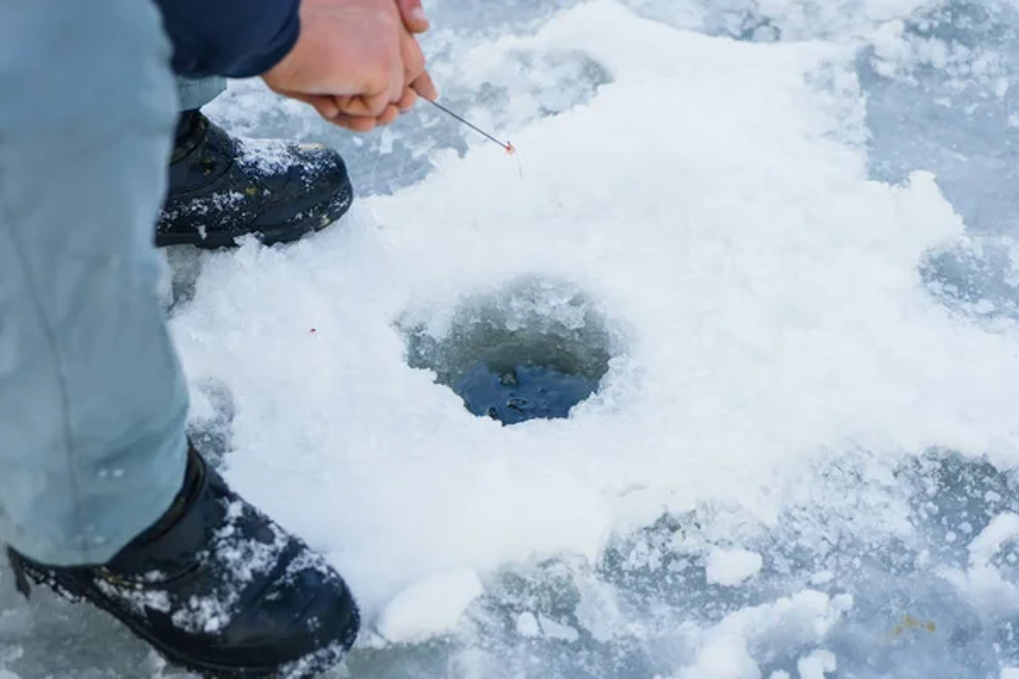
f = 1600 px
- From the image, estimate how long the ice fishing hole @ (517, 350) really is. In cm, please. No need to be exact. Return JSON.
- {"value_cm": 20}
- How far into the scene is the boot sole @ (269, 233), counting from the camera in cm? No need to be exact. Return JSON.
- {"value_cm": 155}
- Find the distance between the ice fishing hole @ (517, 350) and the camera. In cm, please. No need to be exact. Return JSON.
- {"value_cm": 155}
